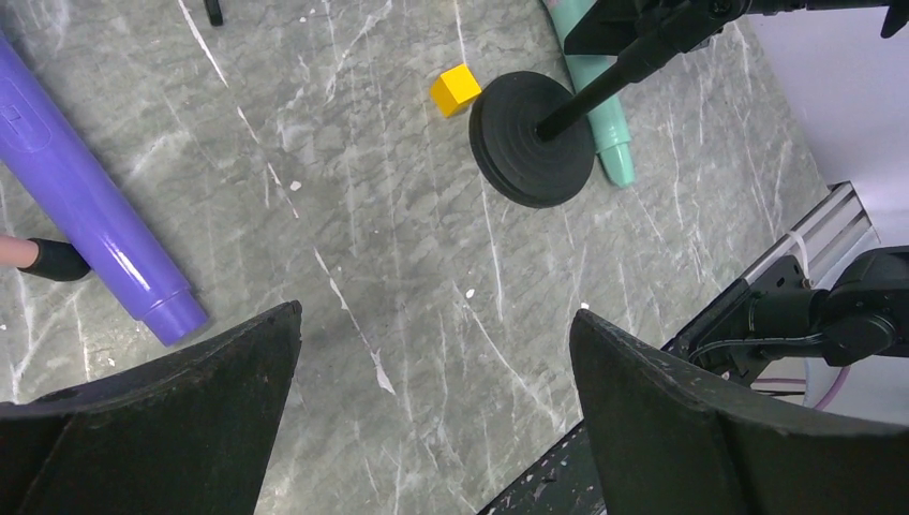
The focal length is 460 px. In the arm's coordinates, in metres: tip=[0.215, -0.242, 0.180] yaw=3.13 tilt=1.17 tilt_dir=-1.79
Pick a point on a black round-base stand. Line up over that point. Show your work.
Black round-base stand: pixel (535, 168)
Where the gripper would land: (331, 341)
Error right in the image ≈ 0.144 m
Error up in the image ≈ 0.138 m
Image right, in the arm's axes = (cos(yaw), sin(yaw)) = (cos(3.13), sin(3.13)) = (-1.000, 0.012)
Image up, in the arm's axes = (-sin(yaw), cos(yaw)) = (-0.012, -1.000)
Move = error right · image right + error up · image up = 0.144 · (-1.000, 0.012) + 0.138 · (-0.012, -1.000) = (-0.146, -0.136) m
Goal = tip + move = (0.215, -0.242) + (-0.146, -0.136) = (0.069, -0.378) m
Length of the move = √((-0.146)² + (-0.136)²) = 0.200 m
Lined up to begin with (within 0.02 m)? 0.200 ≥ 0.02, so no
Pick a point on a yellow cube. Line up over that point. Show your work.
Yellow cube: pixel (456, 88)
Where the gripper would land: (331, 341)
Error right in the image ≈ 0.071 m
Error up in the image ≈ 0.183 m
Image right, in the arm's axes = (cos(yaw), sin(yaw)) = (cos(3.13), sin(3.13)) = (-1.000, 0.012)
Image up, in the arm's axes = (-sin(yaw), cos(yaw)) = (-0.012, -1.000)
Move = error right · image right + error up · image up = 0.071 · (-1.000, 0.012) + 0.183 · (-0.012, -1.000) = (-0.073, -0.182) m
Goal = tip + move = (0.215, -0.242) + (-0.073, -0.182) = (0.142, -0.424) m
Length of the move = √((-0.073)² + (-0.182)²) = 0.196 m
Lined up to begin with (within 0.02 m)? 0.196 ≥ 0.02, so no
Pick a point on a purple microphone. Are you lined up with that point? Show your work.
Purple microphone: pixel (45, 155)
Where the gripper would land: (331, 341)
Error right in the image ≈ -0.150 m
Error up in the image ≈ 0.083 m
Image right, in the arm's axes = (cos(yaw), sin(yaw)) = (cos(3.13), sin(3.13)) = (-1.000, 0.012)
Image up, in the arm's axes = (-sin(yaw), cos(yaw)) = (-0.012, -1.000)
Move = error right · image right + error up · image up = -0.150 · (-1.000, 0.012) + 0.083 · (-0.012, -1.000) = (0.149, -0.085) m
Goal = tip + move = (0.215, -0.242) + (0.149, -0.085) = (0.364, -0.327) m
Length of the move = √(0.149² + (-0.085)²) = 0.172 m
Lined up (within 0.02 m)? 0.172 ≥ 0.02, so no
